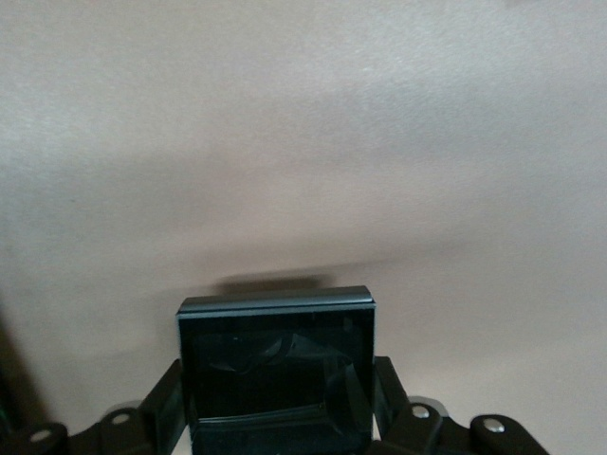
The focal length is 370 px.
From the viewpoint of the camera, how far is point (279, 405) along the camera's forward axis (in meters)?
0.137

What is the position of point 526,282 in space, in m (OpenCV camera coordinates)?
(0.115, 0.027, 0.191)

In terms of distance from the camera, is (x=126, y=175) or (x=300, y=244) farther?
(x=300, y=244)

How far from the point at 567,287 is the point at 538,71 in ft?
0.376

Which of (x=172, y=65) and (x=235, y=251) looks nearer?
(x=172, y=65)

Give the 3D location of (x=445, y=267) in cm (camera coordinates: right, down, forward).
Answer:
(6.8, 1.8, 17.9)

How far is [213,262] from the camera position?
0.156 m

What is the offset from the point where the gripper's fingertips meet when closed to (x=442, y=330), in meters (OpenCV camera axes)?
(0.080, -0.011, 0.024)

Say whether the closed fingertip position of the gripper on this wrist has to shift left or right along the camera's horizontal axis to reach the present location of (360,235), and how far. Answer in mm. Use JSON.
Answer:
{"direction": "right", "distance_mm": 35}

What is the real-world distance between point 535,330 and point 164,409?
19.1cm

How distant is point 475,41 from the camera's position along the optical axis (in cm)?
15.3

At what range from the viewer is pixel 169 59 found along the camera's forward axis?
0.436 feet

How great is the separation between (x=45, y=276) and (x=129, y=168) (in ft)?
0.181

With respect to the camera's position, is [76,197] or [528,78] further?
[528,78]

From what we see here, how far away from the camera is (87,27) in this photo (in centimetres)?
12.5

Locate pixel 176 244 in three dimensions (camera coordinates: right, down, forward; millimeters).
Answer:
(-53, 5, 151)

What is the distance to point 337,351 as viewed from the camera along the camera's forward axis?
0.136m

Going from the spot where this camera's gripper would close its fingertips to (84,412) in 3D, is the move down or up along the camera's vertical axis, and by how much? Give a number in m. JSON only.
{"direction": "down", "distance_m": 0.019}

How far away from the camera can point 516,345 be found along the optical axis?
0.201 metres

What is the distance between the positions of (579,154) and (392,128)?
0.098 meters

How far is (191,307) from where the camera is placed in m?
0.131

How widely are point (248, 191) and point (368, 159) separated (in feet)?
0.172

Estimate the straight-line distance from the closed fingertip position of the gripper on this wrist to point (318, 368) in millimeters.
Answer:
33

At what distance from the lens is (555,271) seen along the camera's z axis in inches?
7.59

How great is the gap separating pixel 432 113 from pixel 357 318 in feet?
0.306
